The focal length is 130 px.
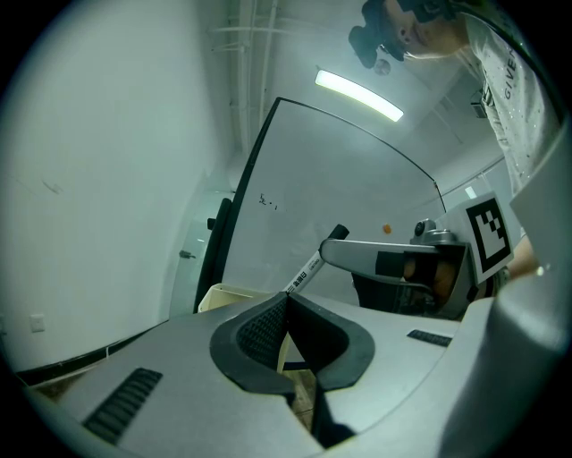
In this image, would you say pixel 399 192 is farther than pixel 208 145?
No

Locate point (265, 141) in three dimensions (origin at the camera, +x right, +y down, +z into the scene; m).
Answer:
(-0.055, -0.250, 0.347)

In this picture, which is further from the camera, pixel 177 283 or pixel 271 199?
pixel 177 283

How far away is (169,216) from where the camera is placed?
1.203 m

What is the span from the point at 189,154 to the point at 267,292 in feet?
5.759

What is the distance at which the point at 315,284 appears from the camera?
26.9 centimetres

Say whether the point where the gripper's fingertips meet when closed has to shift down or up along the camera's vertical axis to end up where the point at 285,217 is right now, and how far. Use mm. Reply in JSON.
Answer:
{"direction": "up", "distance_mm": 77}

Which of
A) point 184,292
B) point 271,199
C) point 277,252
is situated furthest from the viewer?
point 184,292

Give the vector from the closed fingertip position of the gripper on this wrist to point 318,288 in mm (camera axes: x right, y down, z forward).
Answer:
(63, 74, 158)

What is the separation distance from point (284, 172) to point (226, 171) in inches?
95.34

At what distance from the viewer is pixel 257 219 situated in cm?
27.9

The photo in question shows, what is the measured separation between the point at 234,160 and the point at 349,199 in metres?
2.654

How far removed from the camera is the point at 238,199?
0.915 feet

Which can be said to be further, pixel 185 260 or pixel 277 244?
pixel 185 260

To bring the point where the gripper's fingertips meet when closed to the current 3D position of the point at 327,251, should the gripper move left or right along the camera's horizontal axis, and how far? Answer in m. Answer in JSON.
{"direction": "right", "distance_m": 0.034}

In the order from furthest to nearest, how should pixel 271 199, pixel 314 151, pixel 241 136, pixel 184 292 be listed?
pixel 241 136, pixel 184 292, pixel 314 151, pixel 271 199

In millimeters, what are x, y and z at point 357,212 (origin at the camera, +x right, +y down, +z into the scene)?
(202, -46, 353)

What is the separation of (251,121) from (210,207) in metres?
1.583

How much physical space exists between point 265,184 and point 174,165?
4.742ft

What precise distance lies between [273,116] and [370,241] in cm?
51.5

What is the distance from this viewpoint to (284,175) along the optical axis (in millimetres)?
326

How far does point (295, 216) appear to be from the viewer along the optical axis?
30.1 centimetres

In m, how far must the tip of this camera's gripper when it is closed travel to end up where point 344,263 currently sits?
0.052

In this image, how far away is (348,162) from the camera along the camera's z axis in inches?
16.13

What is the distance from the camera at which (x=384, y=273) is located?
92 mm

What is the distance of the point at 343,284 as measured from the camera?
0.931 feet

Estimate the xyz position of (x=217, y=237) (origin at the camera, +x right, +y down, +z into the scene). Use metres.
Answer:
(-0.129, 0.017, 0.241)
